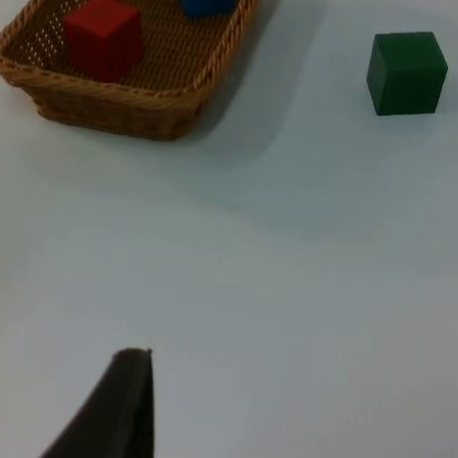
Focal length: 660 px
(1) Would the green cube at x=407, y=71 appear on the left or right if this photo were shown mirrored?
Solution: left
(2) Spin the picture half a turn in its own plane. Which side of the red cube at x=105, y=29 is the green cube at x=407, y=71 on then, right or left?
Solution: left
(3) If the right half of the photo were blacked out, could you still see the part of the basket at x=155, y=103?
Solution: yes
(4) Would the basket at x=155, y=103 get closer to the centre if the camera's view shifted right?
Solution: no
